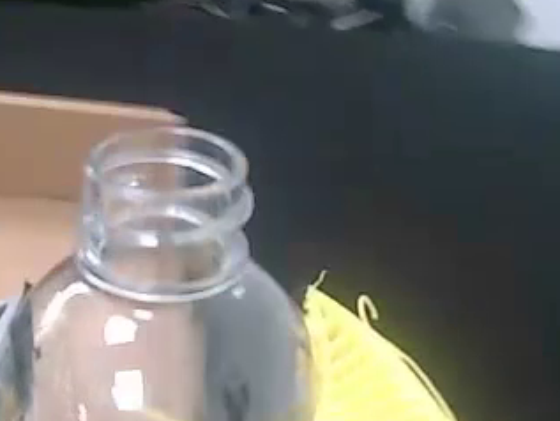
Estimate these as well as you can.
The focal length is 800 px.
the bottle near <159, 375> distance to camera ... 0.097 m
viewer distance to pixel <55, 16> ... 0.482 m
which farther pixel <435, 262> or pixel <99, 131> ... pixel <435, 262>
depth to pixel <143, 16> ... 0.503 m
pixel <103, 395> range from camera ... 0.097 m
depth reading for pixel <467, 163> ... 0.461 m
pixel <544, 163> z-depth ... 0.476 m
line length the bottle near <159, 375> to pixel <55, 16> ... 0.428 m
